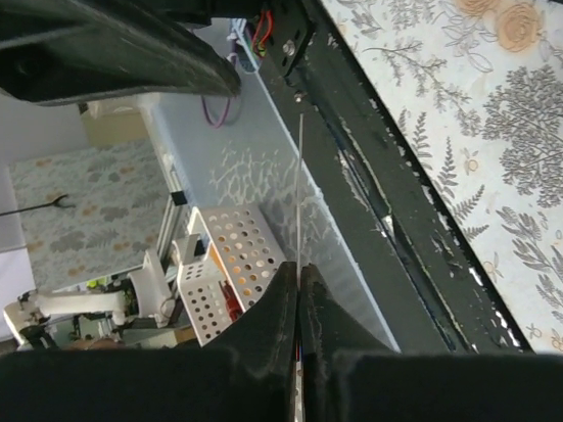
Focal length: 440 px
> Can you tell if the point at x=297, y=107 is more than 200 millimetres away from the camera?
Yes
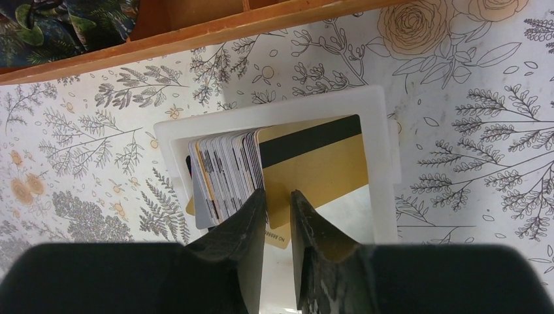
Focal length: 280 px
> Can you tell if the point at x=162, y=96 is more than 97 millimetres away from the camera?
Yes
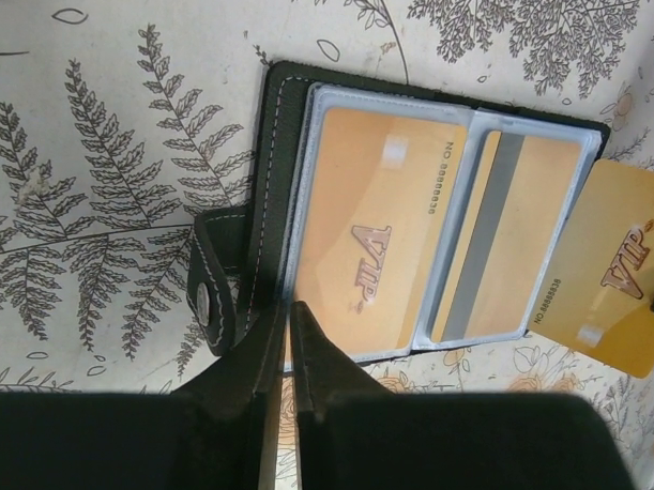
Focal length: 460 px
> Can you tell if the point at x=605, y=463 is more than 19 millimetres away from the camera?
Yes
